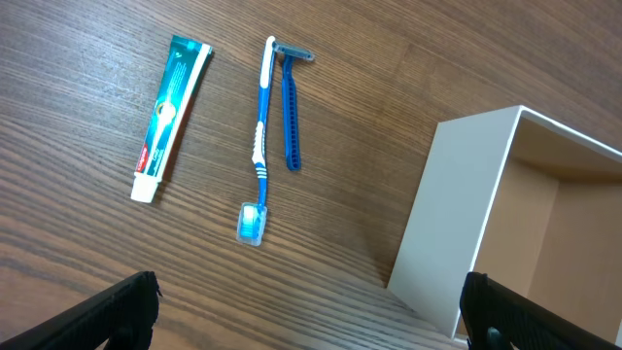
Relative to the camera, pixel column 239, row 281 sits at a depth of 292 millimeters.
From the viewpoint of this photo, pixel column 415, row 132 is 331 millimeters away.
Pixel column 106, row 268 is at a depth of 265 millimeters.
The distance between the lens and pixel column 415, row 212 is 321 millimeters.
